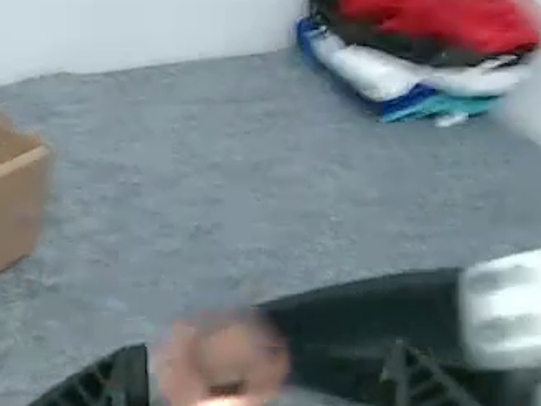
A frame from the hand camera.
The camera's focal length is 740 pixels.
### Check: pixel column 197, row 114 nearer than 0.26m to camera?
no

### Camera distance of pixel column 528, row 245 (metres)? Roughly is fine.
0.57m or so.

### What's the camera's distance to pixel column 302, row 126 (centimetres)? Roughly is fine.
Its depth is about 62cm.

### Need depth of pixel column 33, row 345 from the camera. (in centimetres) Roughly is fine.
That's 36cm.

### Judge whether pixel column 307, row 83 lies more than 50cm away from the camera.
yes

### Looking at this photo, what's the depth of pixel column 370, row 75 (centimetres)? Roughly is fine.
The camera is 66cm from pixel column 370, row 75.

